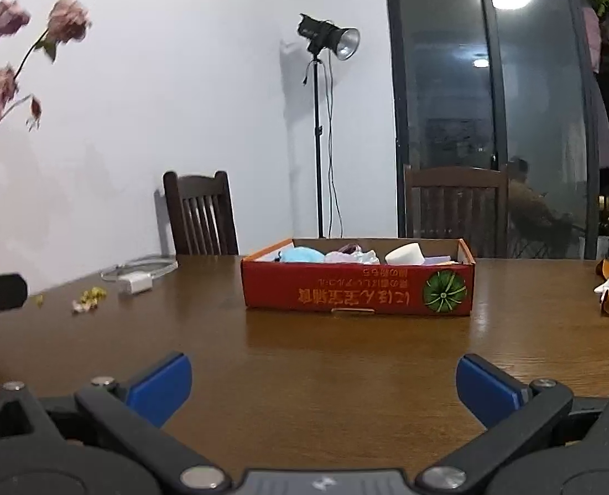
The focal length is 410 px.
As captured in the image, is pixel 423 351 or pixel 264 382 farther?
pixel 423 351

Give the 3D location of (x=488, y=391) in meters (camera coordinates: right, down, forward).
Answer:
(0.052, 0.041, 0.103)

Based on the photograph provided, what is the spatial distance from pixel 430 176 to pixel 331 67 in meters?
1.025

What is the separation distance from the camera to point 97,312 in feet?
1.962

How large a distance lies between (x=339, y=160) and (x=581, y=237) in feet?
4.901

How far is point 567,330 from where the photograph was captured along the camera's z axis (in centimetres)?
42.0

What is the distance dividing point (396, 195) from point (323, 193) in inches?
15.65

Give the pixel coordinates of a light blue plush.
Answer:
[301,253]

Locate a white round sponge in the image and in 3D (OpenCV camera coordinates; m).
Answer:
[405, 252], at (0.160, 0.008, 0.643)

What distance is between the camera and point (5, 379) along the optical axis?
353 mm

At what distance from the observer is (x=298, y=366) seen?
1.307ft

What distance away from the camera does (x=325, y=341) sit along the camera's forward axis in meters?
0.458

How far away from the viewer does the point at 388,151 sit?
7.022 ft

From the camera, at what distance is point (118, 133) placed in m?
0.981

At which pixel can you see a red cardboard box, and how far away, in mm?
[357,289], 541 mm

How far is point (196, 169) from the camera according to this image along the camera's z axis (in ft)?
4.520

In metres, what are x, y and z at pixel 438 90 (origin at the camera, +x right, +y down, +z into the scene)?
(0.747, -0.894, 2.120)

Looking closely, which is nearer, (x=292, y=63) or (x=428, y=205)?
(x=428, y=205)

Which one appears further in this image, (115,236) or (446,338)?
(115,236)

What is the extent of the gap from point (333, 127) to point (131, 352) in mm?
1949
